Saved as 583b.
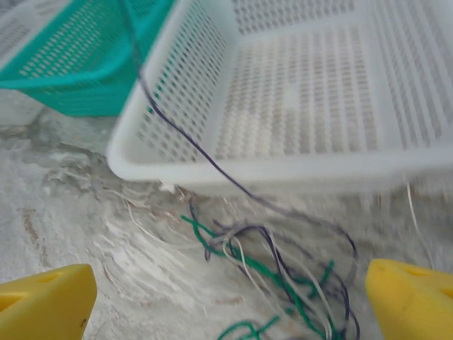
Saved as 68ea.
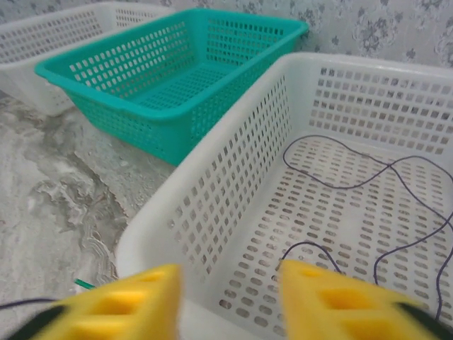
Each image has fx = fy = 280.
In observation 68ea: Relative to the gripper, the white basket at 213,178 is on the left.
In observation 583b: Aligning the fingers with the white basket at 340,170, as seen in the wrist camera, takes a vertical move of 0.8 cm up.
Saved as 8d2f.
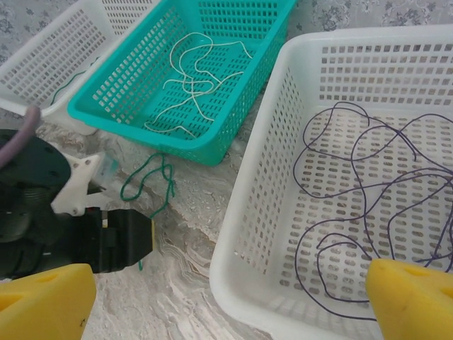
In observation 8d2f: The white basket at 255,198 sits 28.2 cm from the camera.
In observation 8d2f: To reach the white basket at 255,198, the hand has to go right.
